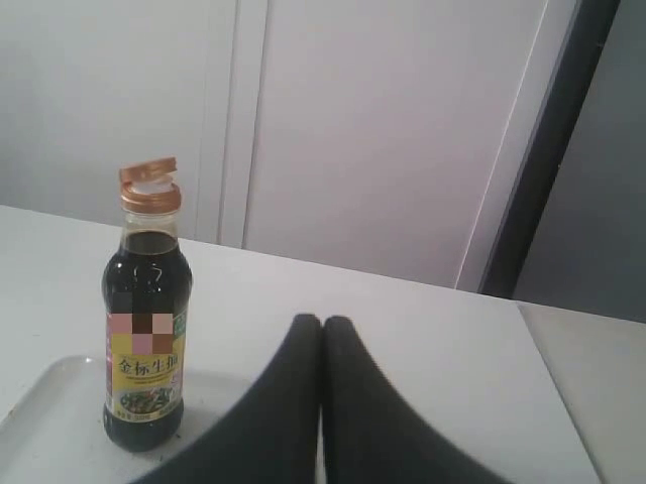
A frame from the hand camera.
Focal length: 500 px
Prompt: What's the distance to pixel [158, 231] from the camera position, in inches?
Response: 14.3 inches

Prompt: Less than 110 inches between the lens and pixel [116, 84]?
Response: yes

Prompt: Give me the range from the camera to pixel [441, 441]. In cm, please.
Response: 6.9 centimetres

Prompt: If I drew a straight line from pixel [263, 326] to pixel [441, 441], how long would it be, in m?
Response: 0.560 metres

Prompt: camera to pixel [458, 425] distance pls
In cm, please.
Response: 51.4 centimetres

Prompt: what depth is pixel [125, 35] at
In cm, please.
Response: 108.4 centimetres

